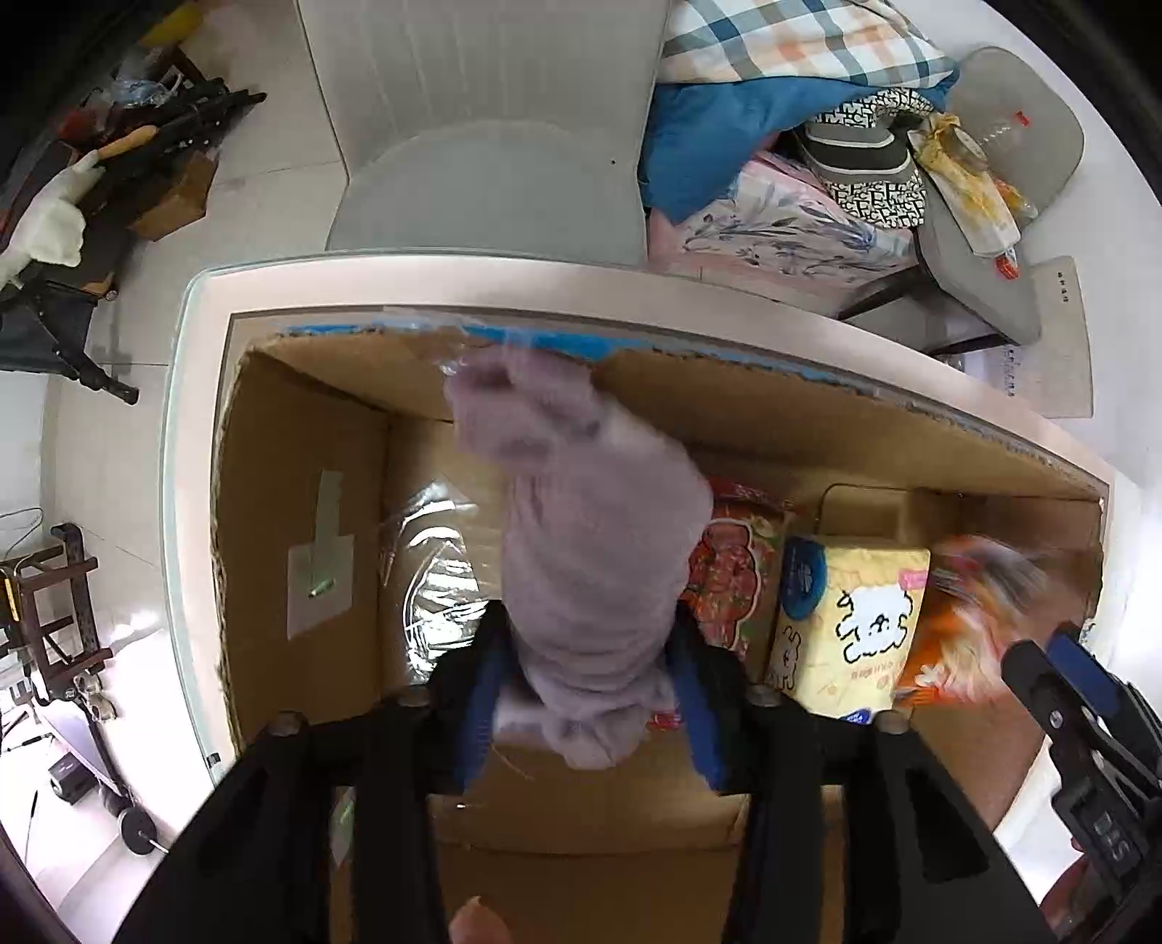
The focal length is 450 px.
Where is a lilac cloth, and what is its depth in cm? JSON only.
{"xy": [611, 502], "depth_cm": 8.3}
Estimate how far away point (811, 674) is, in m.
0.147
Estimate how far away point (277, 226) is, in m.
0.765
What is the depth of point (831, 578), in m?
0.144
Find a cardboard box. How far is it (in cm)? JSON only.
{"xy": [336, 424], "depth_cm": 12.1}
